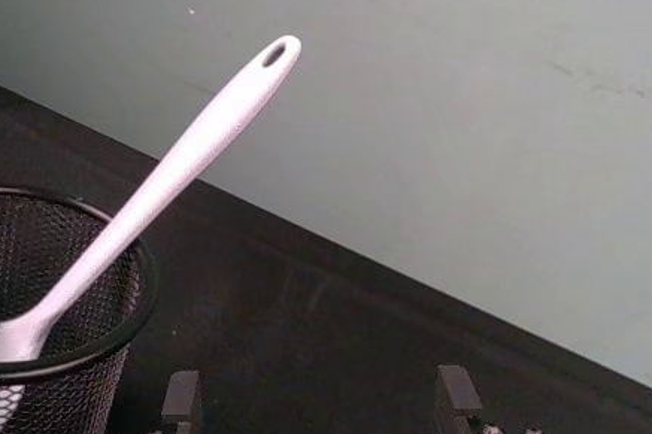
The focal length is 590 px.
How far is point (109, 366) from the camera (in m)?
0.18
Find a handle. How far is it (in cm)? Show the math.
Position in the image: (237, 103)
Endpoints: (28, 321), (299, 40)
Span in the image = sqrt((299 - 28)^2 + (321 - 40)^2) = 390 px
Real span: about 14.0 cm
Distance from the camera = focal length * real span / span in the image = 590 * 14.0 / 390 = 21.2 cm
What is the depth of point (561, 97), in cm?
64.7
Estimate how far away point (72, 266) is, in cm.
22.5
